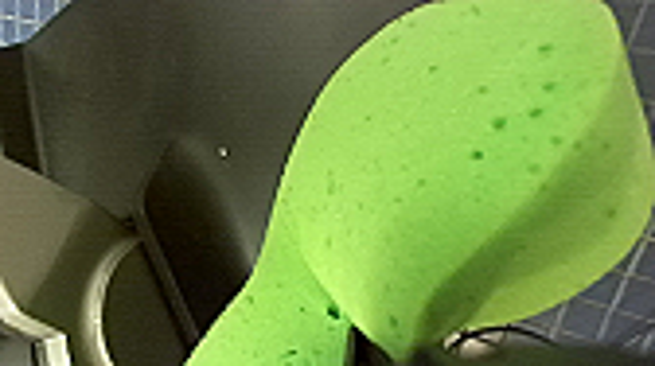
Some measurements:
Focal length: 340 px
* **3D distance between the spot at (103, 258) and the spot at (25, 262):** 3.6 centimetres
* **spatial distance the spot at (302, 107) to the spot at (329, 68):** 3.0 centimetres
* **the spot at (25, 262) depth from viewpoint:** 16.5 centimetres
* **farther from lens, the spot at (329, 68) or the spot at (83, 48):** the spot at (83, 48)
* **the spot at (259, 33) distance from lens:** 22.6 centimetres
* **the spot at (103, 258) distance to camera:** 19.4 centimetres
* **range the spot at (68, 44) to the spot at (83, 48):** 2.5 centimetres
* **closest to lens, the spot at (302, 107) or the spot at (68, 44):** the spot at (302, 107)
